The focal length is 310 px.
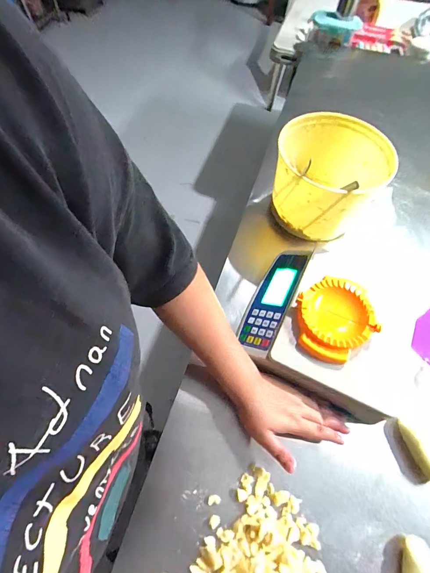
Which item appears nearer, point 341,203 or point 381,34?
point 341,203

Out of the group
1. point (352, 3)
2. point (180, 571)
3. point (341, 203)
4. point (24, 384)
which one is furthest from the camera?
point (352, 3)

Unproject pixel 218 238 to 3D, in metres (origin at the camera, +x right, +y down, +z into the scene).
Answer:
(0.025, -0.317, 2.069)

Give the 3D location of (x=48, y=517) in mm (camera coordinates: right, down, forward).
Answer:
(-96, 133, 181)

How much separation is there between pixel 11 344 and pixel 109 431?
0.086 metres

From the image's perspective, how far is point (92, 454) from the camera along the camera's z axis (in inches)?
7.65

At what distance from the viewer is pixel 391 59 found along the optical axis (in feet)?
3.643

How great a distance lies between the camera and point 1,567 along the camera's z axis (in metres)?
0.150

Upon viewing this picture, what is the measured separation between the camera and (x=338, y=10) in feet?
3.538

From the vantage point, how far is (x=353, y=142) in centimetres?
57.9

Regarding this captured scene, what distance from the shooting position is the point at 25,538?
0.165 meters

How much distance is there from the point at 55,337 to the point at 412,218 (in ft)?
2.535

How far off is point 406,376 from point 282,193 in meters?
0.366

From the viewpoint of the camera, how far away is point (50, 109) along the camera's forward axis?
148 millimetres

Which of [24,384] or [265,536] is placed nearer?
[24,384]

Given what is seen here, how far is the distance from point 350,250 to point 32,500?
2.007 feet

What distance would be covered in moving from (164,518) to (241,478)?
106mm

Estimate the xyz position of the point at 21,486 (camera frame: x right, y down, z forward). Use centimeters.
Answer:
(-9.9, 10.2, 16.0)

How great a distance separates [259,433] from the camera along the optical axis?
0.401 metres

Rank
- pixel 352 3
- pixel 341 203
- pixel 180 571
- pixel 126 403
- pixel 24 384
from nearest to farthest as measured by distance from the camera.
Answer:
pixel 24 384 < pixel 126 403 < pixel 180 571 < pixel 341 203 < pixel 352 3

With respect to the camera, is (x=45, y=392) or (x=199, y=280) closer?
(x=45, y=392)

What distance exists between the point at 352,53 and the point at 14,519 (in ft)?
4.839

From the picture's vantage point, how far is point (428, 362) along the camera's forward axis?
1.662 feet
